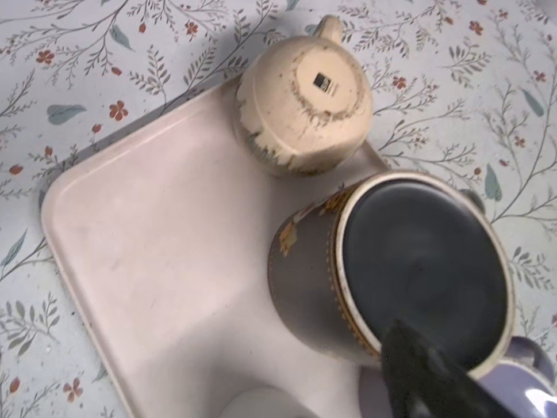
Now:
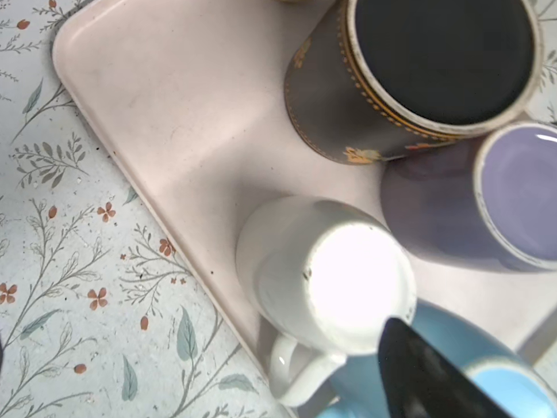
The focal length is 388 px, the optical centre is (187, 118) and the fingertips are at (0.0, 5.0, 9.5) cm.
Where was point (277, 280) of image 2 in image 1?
out of view
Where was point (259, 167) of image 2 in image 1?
[238, 349]
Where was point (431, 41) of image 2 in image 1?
[412, 278]
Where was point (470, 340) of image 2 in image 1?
out of view
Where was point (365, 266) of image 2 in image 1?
out of view
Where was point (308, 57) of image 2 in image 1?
[294, 249]
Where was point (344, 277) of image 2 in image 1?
out of view
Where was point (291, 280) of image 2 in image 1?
out of view
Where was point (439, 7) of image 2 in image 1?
[419, 244]
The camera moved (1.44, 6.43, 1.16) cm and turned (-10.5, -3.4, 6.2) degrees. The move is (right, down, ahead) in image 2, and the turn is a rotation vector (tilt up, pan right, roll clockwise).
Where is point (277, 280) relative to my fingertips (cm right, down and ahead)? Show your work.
Same point in image 1: out of view, so can't triangulate
Depth by eye ≈ 20.0 cm
Right of the camera ≈ 4.6 cm
Down from the camera ≈ 7.8 cm
Offset = (right, down, depth) - fingertips = (4.6, 7.8, 20.0) - (0.0, 5.0, 9.5) = (4.6, 2.8, 10.5) cm
Would the fingertips close on that exact spot? no
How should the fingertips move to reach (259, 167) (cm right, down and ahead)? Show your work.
Same point in image 1: (238, 349)
Lens distortion: small, but non-square pixels can throw off triangulation
Depth by eye ≈ 29.1 cm
Right of the camera ≈ 5.4 cm
Down from the camera ≈ 3.4 cm
Offset = (right, down, depth) - fingertips = (5.4, 3.4, 29.1) - (0.0, 5.0, 9.5) = (5.4, -1.6, 19.6) cm
Would the fingertips close on that exact spot? no
